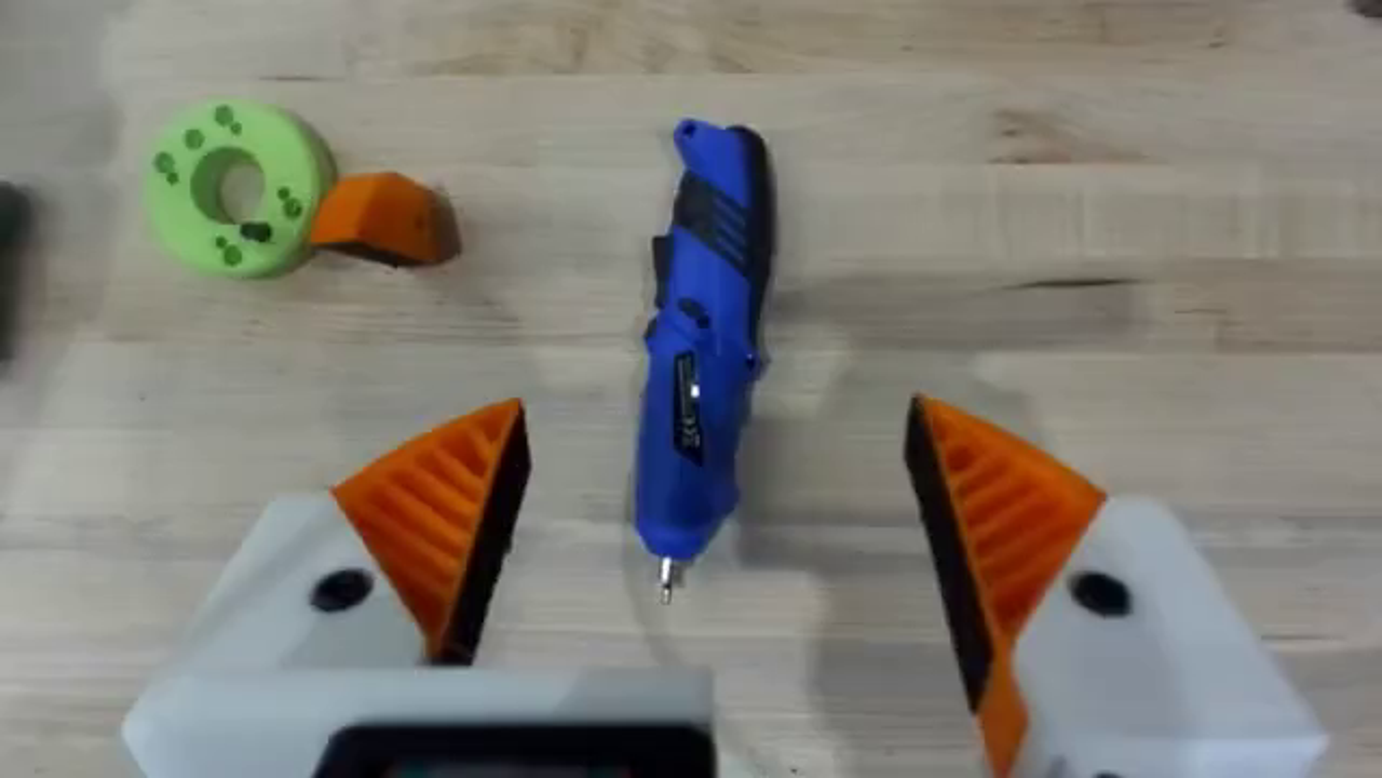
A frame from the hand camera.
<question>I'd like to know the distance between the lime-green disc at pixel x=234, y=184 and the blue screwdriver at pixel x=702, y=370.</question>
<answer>approx. 26.3 cm</answer>
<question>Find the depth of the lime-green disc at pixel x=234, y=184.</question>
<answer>approx. 40.5 cm</answer>
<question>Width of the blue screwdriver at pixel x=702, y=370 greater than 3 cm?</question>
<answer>yes</answer>
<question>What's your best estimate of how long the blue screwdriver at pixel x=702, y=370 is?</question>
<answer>approx. 20.3 cm</answer>
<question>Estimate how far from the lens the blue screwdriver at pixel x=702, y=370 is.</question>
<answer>approx. 35.5 cm</answer>
